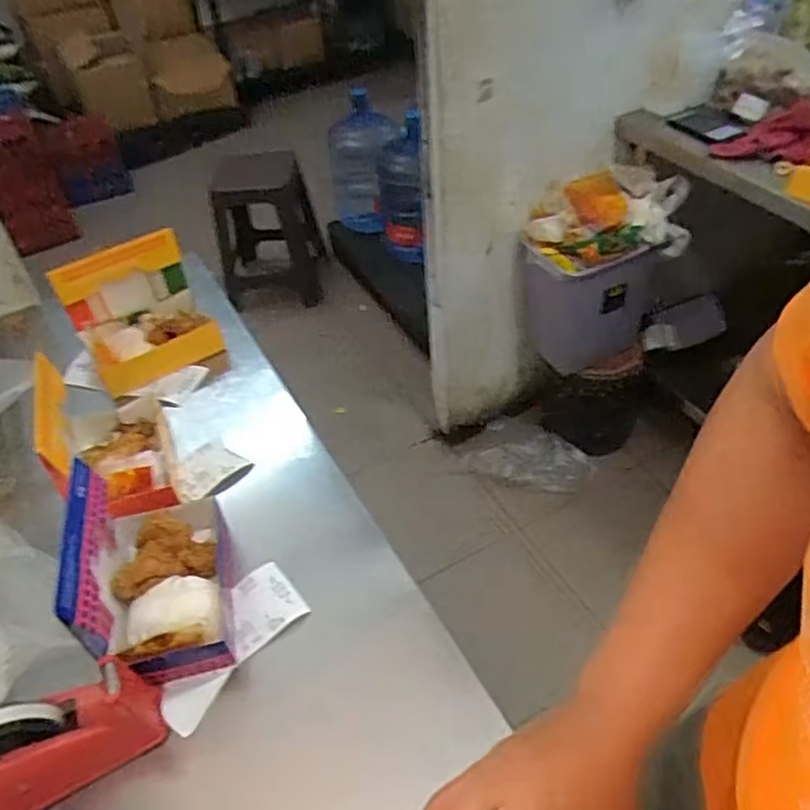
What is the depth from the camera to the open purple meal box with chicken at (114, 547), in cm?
68.5
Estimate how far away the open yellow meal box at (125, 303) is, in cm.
97.2
